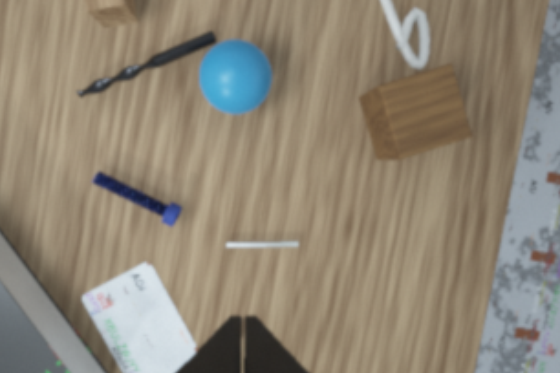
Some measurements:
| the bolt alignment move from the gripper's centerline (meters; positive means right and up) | [-0.07, 0.03] |
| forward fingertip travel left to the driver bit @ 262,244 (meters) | 0.16 |
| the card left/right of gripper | left |
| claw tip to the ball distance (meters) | 0.16 |
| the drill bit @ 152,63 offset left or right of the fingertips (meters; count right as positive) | -0.06 |
